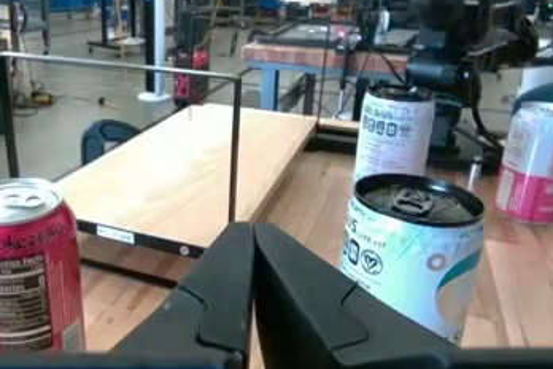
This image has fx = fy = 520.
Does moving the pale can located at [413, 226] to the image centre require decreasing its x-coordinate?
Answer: Yes
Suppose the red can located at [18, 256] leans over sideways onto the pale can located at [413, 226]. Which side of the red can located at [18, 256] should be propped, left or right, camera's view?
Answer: Right
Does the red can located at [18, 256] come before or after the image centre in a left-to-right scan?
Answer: Before
